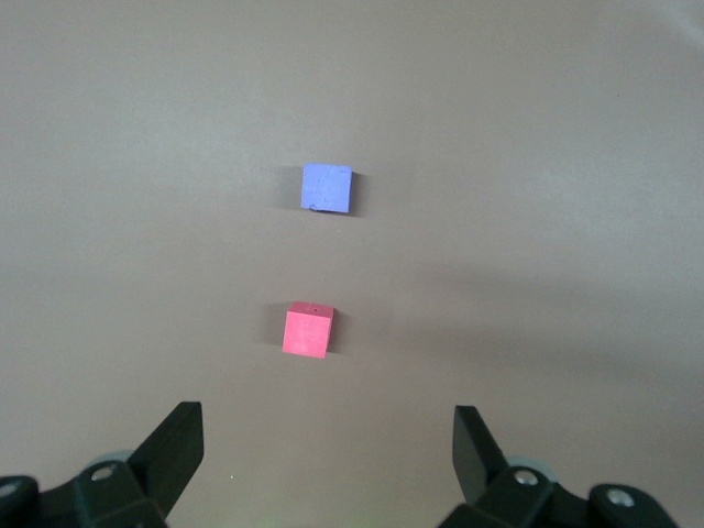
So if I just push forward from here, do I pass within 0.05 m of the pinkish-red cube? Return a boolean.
False
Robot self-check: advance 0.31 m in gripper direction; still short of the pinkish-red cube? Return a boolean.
True
